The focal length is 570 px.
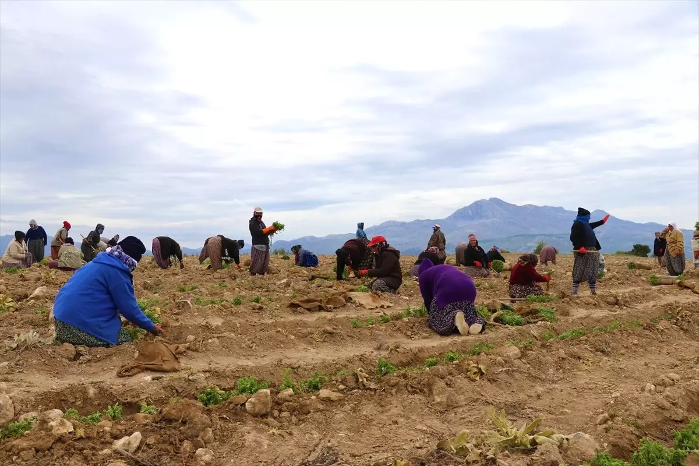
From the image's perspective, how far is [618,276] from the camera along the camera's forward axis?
1351cm

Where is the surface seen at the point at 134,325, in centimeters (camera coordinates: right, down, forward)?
(-266, 114, 706)

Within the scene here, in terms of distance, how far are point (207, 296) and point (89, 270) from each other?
3789 mm

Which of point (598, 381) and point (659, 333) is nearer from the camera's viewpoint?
point (598, 381)

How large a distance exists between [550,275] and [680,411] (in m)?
9.35

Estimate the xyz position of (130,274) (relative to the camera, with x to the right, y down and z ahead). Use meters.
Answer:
(-2.42, 0.46, 6.32)

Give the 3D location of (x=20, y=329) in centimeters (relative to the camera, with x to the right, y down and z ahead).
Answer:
(-408, 120, 709)

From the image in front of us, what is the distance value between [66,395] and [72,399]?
0.23 ft

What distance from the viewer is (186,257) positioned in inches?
790

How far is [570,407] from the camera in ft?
15.8

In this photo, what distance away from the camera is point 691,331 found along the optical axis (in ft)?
26.5

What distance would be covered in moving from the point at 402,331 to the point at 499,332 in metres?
1.28

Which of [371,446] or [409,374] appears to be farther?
[409,374]

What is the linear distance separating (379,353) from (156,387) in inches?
97.3

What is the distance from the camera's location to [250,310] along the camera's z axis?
28.1 feet

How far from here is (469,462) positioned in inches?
139

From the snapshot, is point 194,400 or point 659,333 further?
point 659,333

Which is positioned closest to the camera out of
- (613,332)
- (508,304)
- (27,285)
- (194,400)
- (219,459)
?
(219,459)

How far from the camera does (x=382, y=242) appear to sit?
1028cm

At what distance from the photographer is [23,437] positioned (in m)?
3.81

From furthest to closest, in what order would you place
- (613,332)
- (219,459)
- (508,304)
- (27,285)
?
(27,285), (508,304), (613,332), (219,459)

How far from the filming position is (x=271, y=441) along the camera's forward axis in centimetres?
414

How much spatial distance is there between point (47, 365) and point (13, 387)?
1.94 feet
